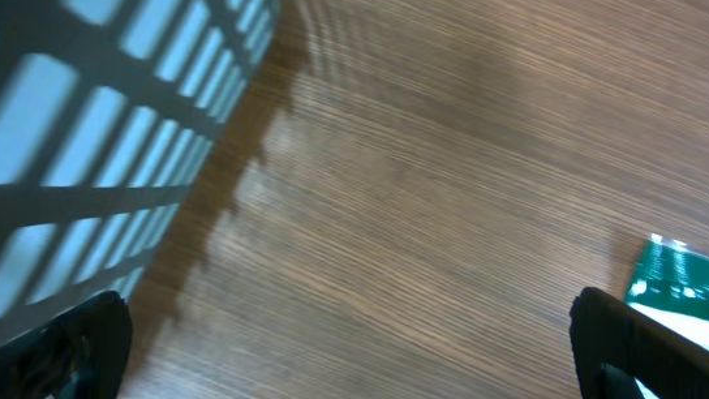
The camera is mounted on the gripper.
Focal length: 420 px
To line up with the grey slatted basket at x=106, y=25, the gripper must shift left.
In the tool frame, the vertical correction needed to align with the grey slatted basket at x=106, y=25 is 6 centimeters up.
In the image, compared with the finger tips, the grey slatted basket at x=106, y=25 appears higher.
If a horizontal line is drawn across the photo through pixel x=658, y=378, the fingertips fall above it.
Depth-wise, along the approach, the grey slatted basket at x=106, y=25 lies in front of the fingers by 2 centimeters.
